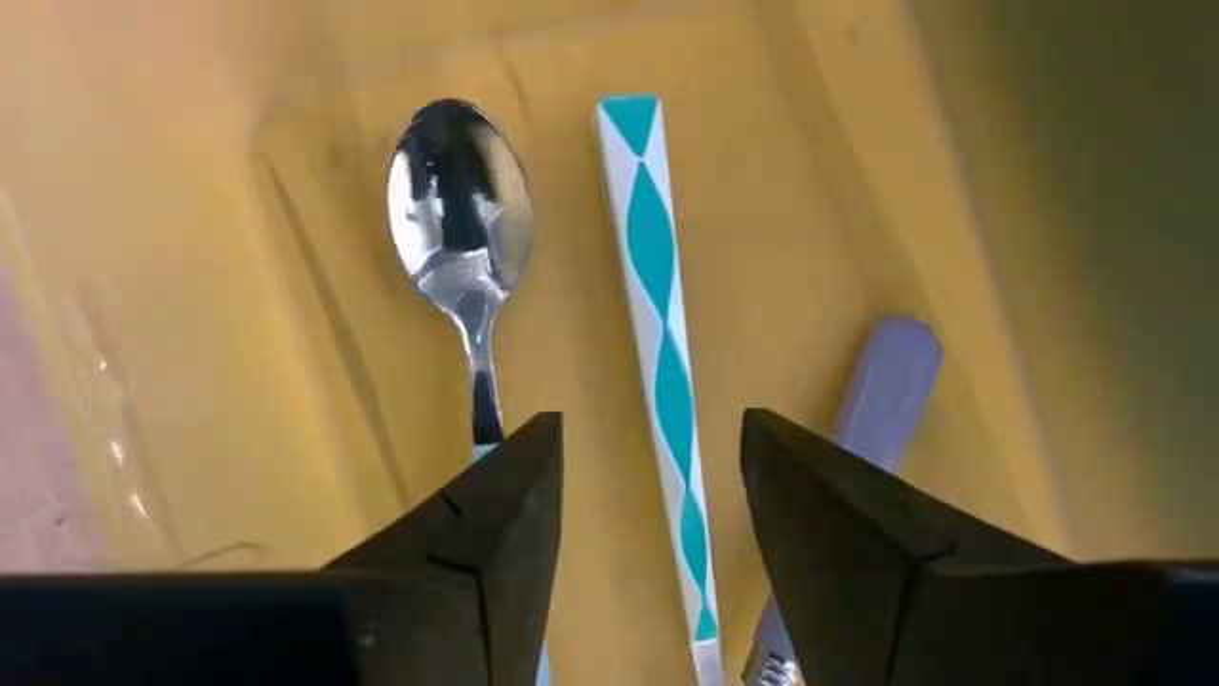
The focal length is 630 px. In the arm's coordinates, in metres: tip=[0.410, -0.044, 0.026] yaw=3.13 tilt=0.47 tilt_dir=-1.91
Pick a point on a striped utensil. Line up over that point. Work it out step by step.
Striped utensil: pixel (658, 383)
Going straight down, the gripper lands at: (627, 436)
Gap right in the image ~ 0.006 m
Gap up in the image ~ 0.012 m
Image right, in the arm's axes = (cos(yaw), sin(yaw)) = (cos(3.13), sin(3.13)) = (-1.000, 0.012)
Image up, in the arm's axes = (-sin(yaw), cos(yaw)) = (-0.012, -1.000)
Move = gap right * image right + gap up * image up = 0.006 * (-1.000, 0.012) + 0.012 * (-0.012, -1.000) = (-0.006, -0.012) m
New position = tip + move = (0.410, -0.044) + (-0.006, -0.012) = (0.404, -0.056) m
Length of the move = sqrt((-0.006)**2 + (-0.012)**2) = 0.013 m
Lined up to begin with (within 0.02 m)? 0.013 < 0.02, so yes
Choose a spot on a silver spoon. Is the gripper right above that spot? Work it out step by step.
Silver spoon: pixel (459, 191)
Going straight down, the gripper lands at: (627, 436)
Gap right in the image ~ -0.038 m
Gap up in the image ~ 0.051 m
Image right, in the arm's axes = (cos(yaw), sin(yaw)) = (cos(3.13), sin(3.13)) = (-1.000, 0.012)
Image up, in the arm's axes = (-sin(yaw), cos(yaw)) = (-0.012, -1.000)
Move = gap right * image right + gap up * image up = -0.038 * (-1.000, 0.012) + 0.051 * (-0.012, -1.000) = (0.037, -0.051) m
New position = tip + move = (0.410, -0.044) + (0.037, -0.051) = (0.447, -0.095) m
Length of the move = sqrt(0.037**2 + (-0.051)**2) = 0.063 m
Lined up (within 0.02 m)? 0.063 >= 0.02, so no
